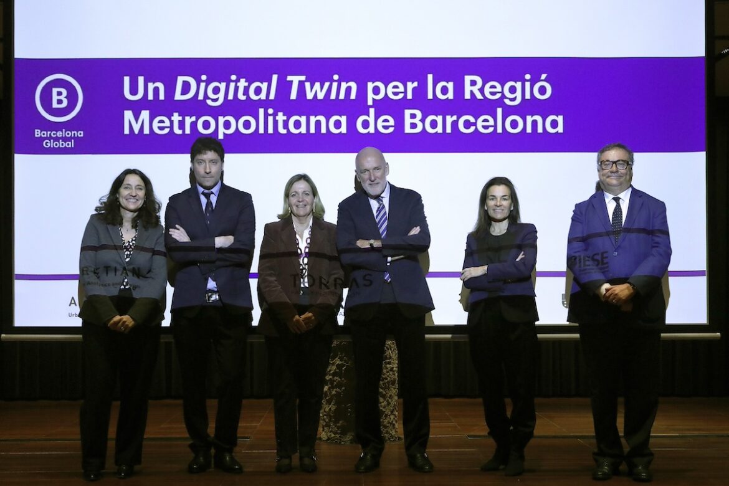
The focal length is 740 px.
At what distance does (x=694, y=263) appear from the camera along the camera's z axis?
5043 millimetres

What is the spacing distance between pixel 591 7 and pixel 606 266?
244cm

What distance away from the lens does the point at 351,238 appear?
11.7 feet

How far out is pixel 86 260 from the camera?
3377 millimetres

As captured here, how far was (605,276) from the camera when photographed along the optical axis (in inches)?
134

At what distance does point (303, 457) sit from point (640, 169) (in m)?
3.04

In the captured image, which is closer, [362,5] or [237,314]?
[237,314]

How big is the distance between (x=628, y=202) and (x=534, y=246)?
0.48 metres

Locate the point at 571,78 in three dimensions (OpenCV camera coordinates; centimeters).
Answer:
(142, -113, 505)

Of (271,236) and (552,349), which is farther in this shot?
(552,349)

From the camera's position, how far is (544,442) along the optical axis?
4250mm

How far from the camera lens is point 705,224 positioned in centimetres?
504

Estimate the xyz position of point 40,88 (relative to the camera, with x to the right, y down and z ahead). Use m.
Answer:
(-2.18, -1.04, 4.96)

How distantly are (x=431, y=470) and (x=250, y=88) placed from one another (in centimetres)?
283

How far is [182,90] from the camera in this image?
498cm

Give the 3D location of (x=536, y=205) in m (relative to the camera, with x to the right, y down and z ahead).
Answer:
(1.16, -0.26, 4.99)

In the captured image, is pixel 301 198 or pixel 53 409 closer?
pixel 301 198

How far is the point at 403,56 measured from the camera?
16.5 feet

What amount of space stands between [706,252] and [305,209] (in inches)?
117

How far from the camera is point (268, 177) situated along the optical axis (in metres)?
4.95

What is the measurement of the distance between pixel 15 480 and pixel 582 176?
381 cm
